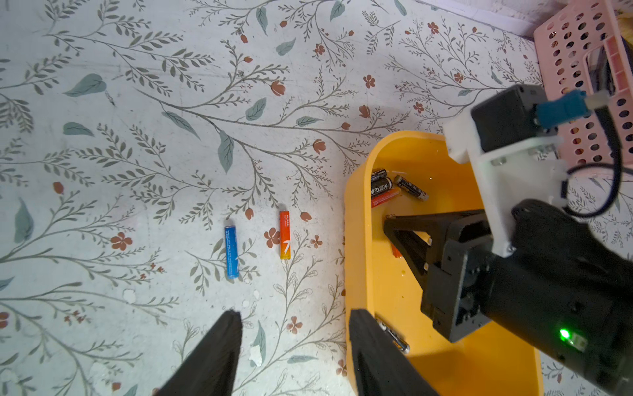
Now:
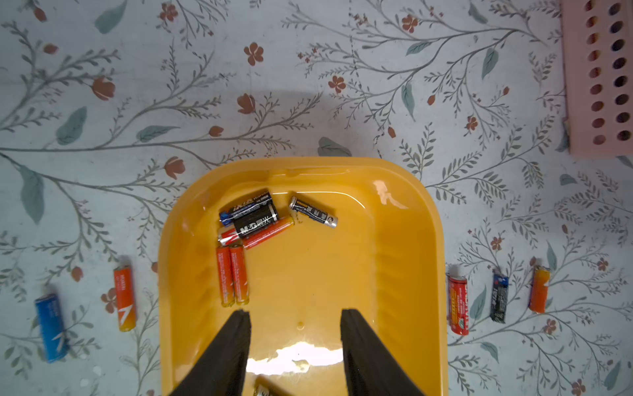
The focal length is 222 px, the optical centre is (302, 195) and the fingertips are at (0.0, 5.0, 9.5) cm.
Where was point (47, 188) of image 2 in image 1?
[235, 148]
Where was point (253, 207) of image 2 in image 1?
[376, 177]
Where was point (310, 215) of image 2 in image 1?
[410, 189]
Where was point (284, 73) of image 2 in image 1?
[387, 96]
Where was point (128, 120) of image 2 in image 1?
[291, 111]
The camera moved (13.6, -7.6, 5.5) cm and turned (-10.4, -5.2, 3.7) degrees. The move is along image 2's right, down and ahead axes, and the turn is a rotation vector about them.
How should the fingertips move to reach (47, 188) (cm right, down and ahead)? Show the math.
Match in image 1: (235, 148)
Lens distortion: small
Without the rotation = (235, 148) rotated by (10.4, 5.2, -3.7) degrees = (249, 109)
Disparity in x = 249 - 47 = 202 px
Pixels from centre = 249 - 302 = -53 px
Depth = (focal length * move right - pixels from centre * move ahead) / disparity = (222 * 13.6 - (-53) * 5.5) / 202 = (3019.2 - (-291.5)) / 202 = 3310.7 / 202 = 16.4 cm
Right of the camera = (x - centre x) * depth / focal length = (47 - 302) * 16.4 / 222 = -18.8 cm
Down from the camera = (y - centre y) * depth / focal length = (188 - 195) * 16.4 / 222 = -0.5 cm
Offset = (right, down, depth) - fingertips = (-18.8, -0.5, 16.4) - (0.0, 5.0, 9.5) = (-18.8, -5.5, 6.9) cm
Between the fingers? no
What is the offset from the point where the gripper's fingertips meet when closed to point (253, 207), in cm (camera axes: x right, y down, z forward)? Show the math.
Match in image 1: (376, 177)
Lens distortion: small
Without the rotation = (376, 177) rotated by (10.4, 5.2, -3.7) degrees = (399, 128)
Disparity in x = 399 - 253 = 146 px
Pixels from centre = 399 - 302 = 97 px
Depth = (focal length * move right - pixels from centre * move ahead) / disparity = (222 * 13.6 - 97 * 5.5) / 146 = (3019.2 - 533.5) / 146 = 2485.7 / 146 = 17.0 cm
Right of the camera = (x - centre x) * depth / focal length = (253 - 302) * 17.0 / 222 = -3.8 cm
Down from the camera = (y - centre y) * depth / focal length = (207 - 195) * 17.0 / 222 = 0.9 cm
Offset = (right, down, depth) - fingertips = (-3.8, 0.9, 17.0) - (0.0, 5.0, 9.5) = (-3.8, -4.1, 7.5) cm
Between the fingers? no
